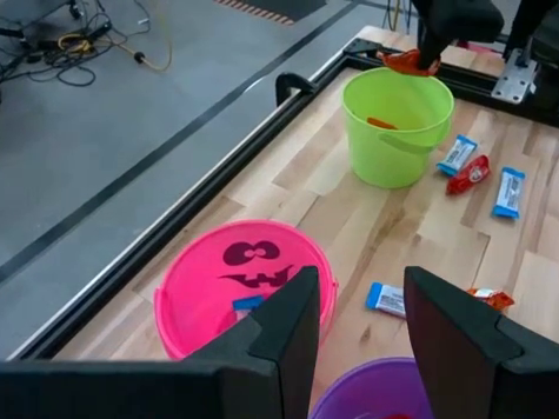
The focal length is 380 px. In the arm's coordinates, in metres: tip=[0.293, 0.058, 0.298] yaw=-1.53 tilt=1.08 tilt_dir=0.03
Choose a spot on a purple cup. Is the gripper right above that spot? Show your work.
Purple cup: at (378, 390)
Spot straight below the gripper: below the image
Error right in the image ≈ 0.034 m
Error up in the image ≈ 0.040 m
Image right, in the arm's axes = (cos(yaw), sin(yaw)) = (cos(-1.53), sin(-1.53)) = (0.041, -0.999)
Image up, in the arm's axes = (-sin(yaw), cos(yaw)) = (0.999, 0.041)
Move = error right · image right + error up · image up = 0.034 · (0.041, -0.999) + 0.040 · (0.999, 0.041) = (0.041, -0.032) m
Goal = tip + move = (0.293, 0.058) + (0.041, -0.032) = (0.334, 0.026) m
Distance to move = √(0.041² + (-0.032)²) = 0.052 m
Lined up (within 0.02 m)? 0.052 ≥ 0.02, so no
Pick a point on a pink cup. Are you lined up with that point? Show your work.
Pink cup: at (239, 263)
Spot straight below the gripper: below the image
Error right in the image ≈ -0.099 m
Error up in the image ≈ 0.170 m
Image right, in the arm's axes = (cos(yaw), sin(yaw)) = (cos(-1.53), sin(-1.53)) = (0.041, -0.999)
Image up, in the arm's axes = (-sin(yaw), cos(yaw)) = (0.999, 0.041)
Move = error right · image right + error up · image up = -0.099 · (0.041, -0.999) + 0.170 · (0.999, 0.041) = (0.166, 0.106) m
Goal = tip + move = (0.293, 0.058) + (0.166, 0.106) = (0.459, 0.164) m
Distance to move = √(0.166² + 0.106²) = 0.197 m
Lined up (within 0.02 m)? 0.197 ≥ 0.02, so no
